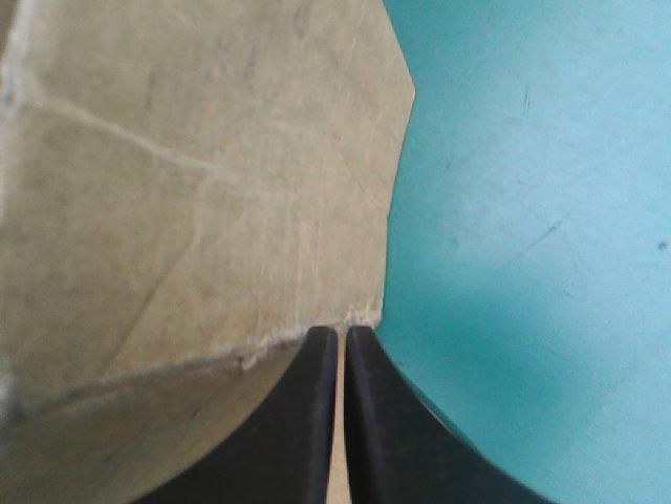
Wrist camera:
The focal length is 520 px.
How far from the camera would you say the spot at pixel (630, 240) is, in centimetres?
19.5

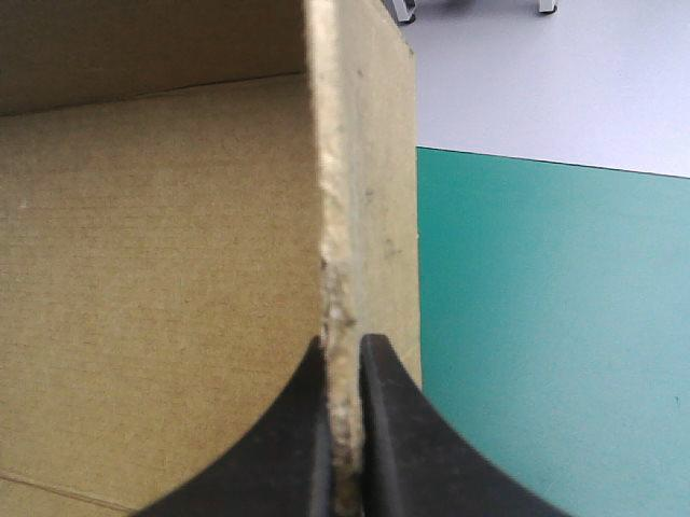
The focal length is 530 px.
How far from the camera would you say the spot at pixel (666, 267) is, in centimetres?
46.5

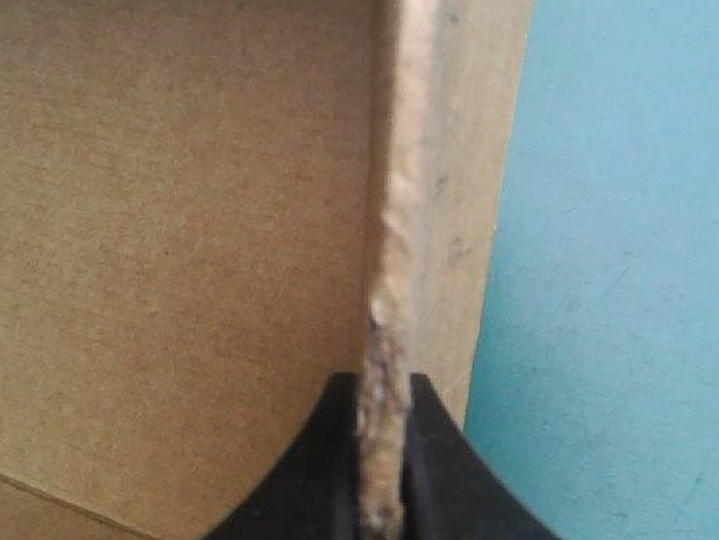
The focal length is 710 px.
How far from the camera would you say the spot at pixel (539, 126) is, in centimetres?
35.5

